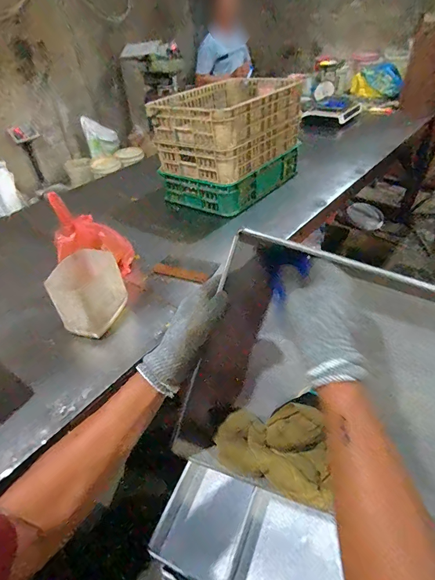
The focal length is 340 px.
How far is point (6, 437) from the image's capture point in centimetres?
77.0

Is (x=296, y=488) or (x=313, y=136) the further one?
(x=313, y=136)

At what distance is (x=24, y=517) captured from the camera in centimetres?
34.5

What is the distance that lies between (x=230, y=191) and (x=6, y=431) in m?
1.072

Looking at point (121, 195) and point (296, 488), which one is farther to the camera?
point (121, 195)

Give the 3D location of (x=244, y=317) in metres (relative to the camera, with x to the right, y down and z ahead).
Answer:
(0.039, 0.040, 0.487)

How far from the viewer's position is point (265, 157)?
1453 millimetres

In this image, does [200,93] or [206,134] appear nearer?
[206,134]

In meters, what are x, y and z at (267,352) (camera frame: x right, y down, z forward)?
(0.073, 0.091, 0.498)

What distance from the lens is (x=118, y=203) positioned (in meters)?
1.676

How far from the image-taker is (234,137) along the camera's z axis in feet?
4.063

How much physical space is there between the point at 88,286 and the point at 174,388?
0.576 m

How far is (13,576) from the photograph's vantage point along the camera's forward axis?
321mm

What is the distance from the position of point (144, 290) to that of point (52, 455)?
70.6cm

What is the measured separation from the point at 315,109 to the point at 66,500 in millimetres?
2623

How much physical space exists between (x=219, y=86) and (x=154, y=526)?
1735 millimetres

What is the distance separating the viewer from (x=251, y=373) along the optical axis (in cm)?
50.9

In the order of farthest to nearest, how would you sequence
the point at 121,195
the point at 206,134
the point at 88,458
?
the point at 121,195
the point at 206,134
the point at 88,458

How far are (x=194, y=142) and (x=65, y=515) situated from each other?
3.929 ft

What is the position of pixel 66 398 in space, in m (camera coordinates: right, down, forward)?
(-0.380, 0.274, 0.855)

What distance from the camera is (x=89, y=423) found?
402 mm

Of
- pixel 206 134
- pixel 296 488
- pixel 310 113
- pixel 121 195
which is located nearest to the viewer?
pixel 296 488

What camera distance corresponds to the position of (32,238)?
3.770 ft
